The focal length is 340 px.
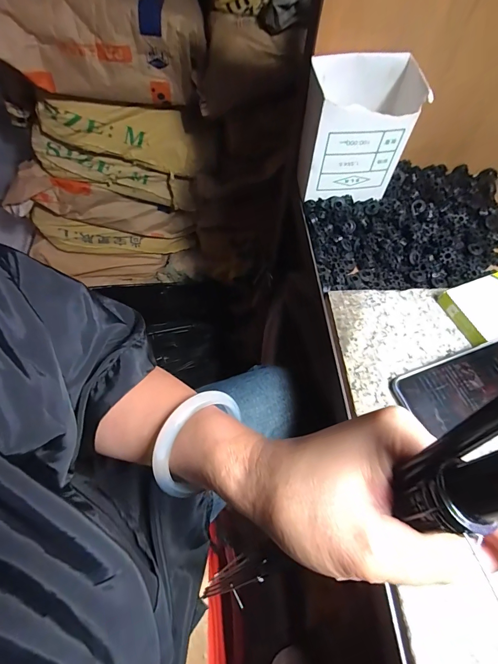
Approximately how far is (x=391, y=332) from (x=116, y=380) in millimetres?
286

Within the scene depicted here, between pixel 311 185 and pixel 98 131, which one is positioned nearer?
pixel 311 185

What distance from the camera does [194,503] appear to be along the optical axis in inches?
16.19

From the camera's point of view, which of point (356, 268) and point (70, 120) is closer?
point (356, 268)

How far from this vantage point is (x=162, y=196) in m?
1.024

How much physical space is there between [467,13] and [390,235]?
0.245m

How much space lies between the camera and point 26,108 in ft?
3.082

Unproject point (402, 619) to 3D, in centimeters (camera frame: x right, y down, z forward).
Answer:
(11.2, 21.0, 24.8)

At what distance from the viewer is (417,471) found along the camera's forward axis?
0.123 m

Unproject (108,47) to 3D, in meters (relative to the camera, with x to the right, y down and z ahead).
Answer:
(-0.285, -0.575, 0.689)

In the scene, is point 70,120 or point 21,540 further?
point 70,120

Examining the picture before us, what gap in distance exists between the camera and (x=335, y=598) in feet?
2.499

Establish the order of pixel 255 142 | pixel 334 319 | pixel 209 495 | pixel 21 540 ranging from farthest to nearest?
pixel 255 142
pixel 209 495
pixel 334 319
pixel 21 540

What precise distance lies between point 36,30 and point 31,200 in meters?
0.476

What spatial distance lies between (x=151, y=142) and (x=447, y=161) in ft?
2.301

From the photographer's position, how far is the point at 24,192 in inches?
40.19

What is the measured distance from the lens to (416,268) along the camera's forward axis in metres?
0.434

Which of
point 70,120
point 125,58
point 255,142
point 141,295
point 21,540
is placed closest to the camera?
point 21,540

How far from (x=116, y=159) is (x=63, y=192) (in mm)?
204

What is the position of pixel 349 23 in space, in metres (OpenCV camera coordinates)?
(0.113, -0.345, 0.380)

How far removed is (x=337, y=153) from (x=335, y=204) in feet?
0.200

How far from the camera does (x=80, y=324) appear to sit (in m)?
0.251

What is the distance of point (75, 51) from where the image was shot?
68.9cm
